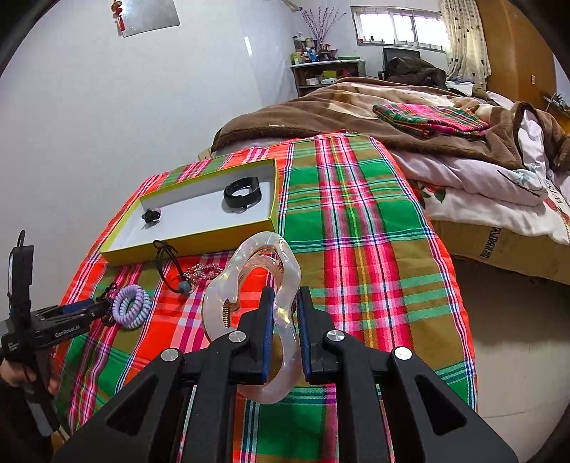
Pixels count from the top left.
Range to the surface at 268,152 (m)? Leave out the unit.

0.408

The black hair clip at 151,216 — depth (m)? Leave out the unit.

0.314

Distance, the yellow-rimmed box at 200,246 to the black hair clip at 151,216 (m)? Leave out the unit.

0.156

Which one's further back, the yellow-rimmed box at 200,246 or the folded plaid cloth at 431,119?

folded plaid cloth

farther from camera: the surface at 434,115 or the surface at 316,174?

surface at 434,115

